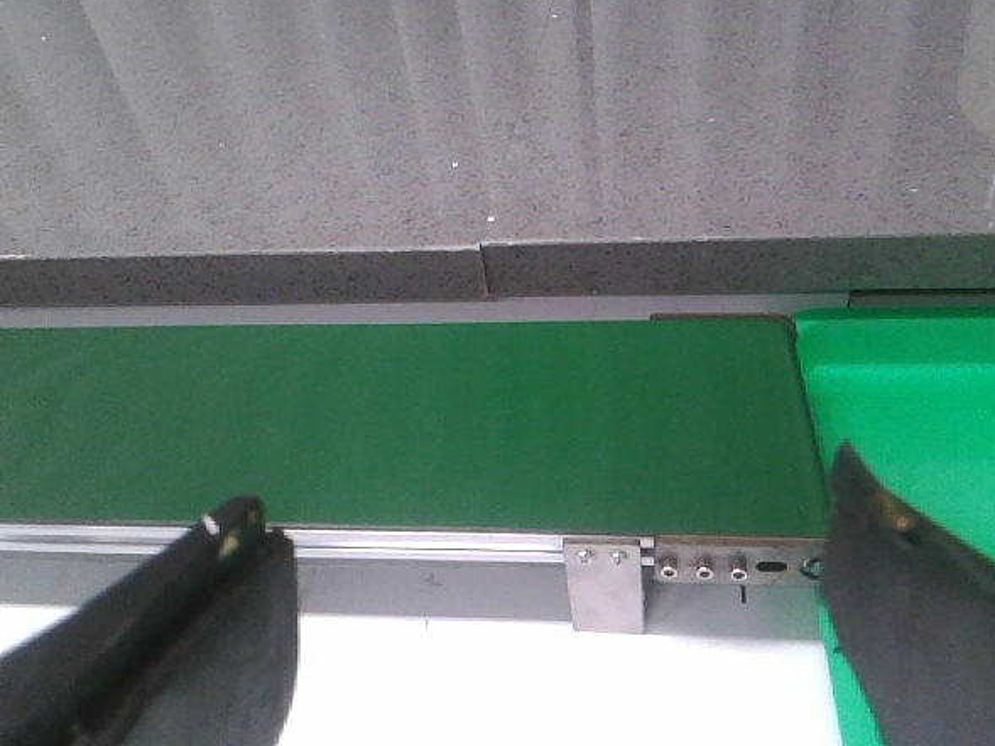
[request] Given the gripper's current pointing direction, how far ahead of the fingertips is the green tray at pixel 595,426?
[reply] 26.9 cm
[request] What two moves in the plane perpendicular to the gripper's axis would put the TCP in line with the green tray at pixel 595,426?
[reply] right by 2.5 cm; down by 12.2 cm
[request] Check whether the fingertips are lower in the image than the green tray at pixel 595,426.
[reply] yes
